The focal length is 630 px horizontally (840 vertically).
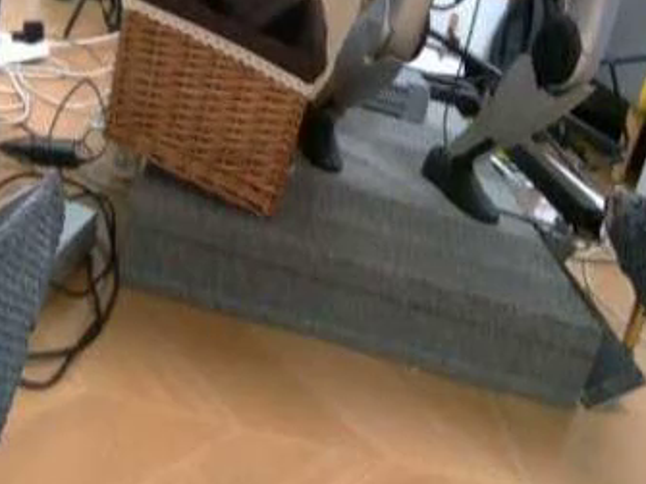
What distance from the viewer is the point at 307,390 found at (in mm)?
908

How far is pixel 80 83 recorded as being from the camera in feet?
5.169

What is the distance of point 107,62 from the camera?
5.738 ft

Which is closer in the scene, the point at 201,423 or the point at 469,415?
the point at 201,423

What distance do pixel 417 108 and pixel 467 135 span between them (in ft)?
1.331

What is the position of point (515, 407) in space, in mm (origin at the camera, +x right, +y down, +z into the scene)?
(301, 193, 1025)

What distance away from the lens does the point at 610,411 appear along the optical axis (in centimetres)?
109.3

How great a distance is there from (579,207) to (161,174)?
0.922 m

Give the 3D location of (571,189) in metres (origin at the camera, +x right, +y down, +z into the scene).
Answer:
(0.564, -0.092, 1.469)

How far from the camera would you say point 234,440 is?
0.793 metres

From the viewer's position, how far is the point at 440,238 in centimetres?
113.4

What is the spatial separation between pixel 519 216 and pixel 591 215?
186 mm

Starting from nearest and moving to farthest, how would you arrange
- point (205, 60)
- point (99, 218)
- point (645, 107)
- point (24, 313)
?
point (24, 313) < point (205, 60) < point (99, 218) < point (645, 107)

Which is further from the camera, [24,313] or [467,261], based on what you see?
[467,261]

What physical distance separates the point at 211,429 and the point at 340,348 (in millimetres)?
274

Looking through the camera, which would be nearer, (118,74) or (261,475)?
(261,475)

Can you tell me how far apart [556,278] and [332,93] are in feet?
1.557

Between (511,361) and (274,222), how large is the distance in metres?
0.412

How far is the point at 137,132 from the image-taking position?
3.144 ft

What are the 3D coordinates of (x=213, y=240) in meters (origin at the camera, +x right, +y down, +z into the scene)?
(-0.169, -0.004, 0.951)

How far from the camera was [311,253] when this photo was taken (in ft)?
3.173

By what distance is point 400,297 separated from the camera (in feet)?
3.264

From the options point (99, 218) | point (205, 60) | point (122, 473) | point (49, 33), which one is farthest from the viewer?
point (49, 33)
